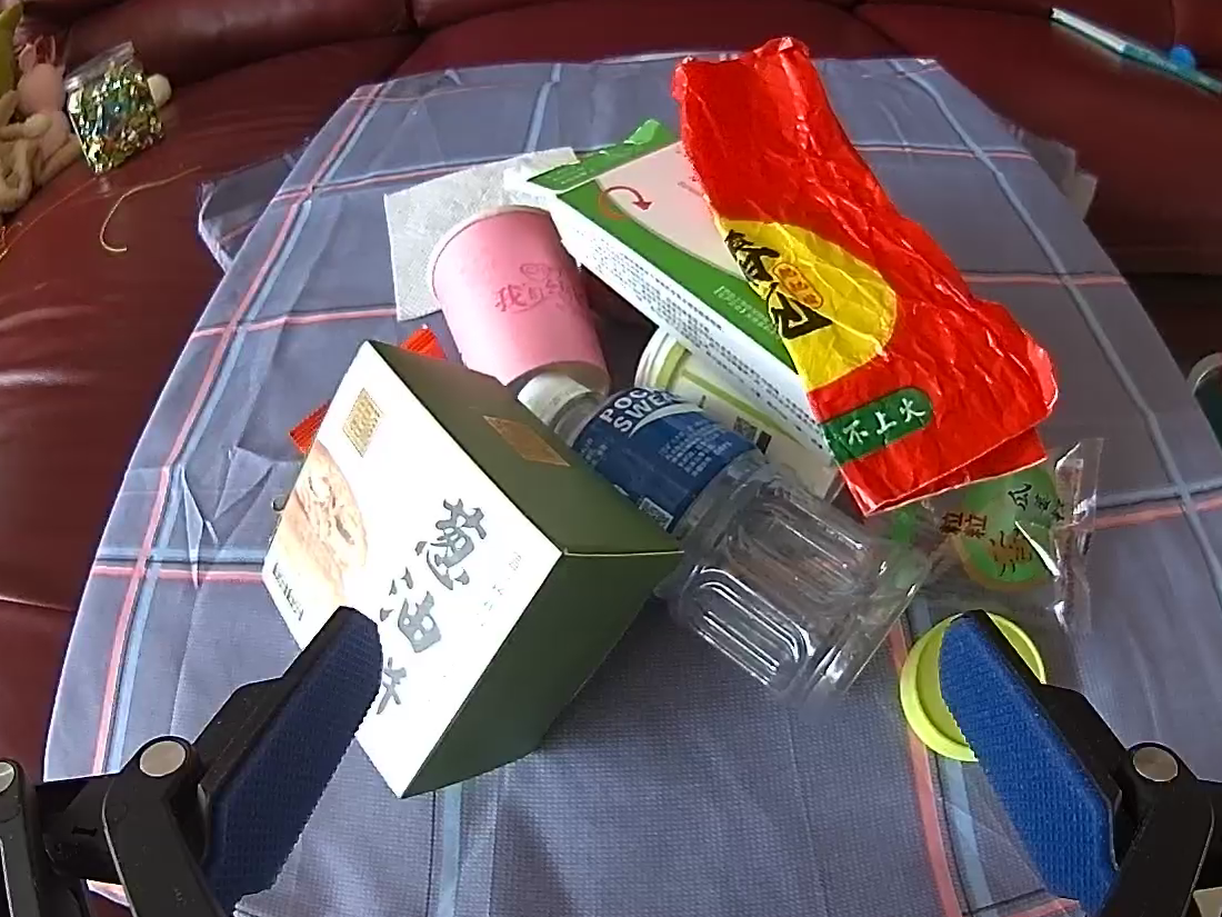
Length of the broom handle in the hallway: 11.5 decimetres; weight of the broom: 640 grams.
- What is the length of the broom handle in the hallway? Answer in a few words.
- 11.5 decimetres
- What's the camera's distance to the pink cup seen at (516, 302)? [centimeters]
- roughly 26.8cm
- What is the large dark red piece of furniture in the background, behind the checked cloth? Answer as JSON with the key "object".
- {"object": "sofa"}
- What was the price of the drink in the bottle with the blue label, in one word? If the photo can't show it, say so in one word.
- Unknown
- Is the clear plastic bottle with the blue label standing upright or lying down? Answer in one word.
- Lying
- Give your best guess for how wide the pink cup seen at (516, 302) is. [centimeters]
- roughly 6.0cm
